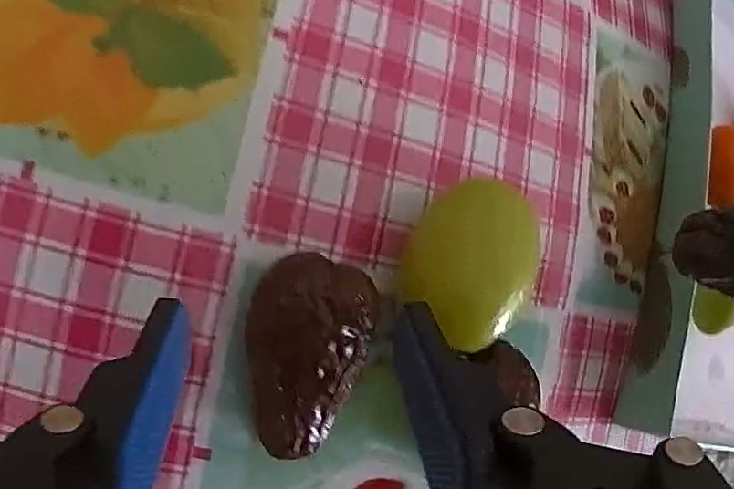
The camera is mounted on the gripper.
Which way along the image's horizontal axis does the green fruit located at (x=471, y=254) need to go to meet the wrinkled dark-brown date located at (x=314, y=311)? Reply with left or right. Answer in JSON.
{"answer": "left"}
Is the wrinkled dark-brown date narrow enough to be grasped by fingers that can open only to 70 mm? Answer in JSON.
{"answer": true}
